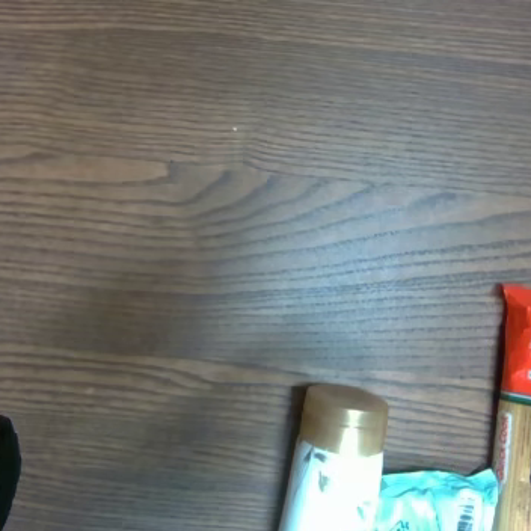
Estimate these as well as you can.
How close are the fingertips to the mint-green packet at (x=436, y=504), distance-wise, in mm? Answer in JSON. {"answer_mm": 233}
